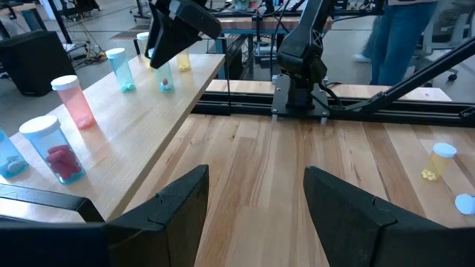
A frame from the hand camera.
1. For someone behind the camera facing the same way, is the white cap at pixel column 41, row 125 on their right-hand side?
no
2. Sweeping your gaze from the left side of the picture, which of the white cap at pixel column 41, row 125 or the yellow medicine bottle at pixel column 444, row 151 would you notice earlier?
the white cap
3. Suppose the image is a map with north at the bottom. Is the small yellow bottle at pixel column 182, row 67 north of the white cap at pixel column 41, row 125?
no
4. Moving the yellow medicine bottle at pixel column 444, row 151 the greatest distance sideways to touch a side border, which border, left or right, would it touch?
left
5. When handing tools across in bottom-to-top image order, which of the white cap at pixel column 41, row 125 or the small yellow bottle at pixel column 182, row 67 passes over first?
the white cap
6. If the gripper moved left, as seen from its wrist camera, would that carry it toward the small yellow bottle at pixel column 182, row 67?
yes
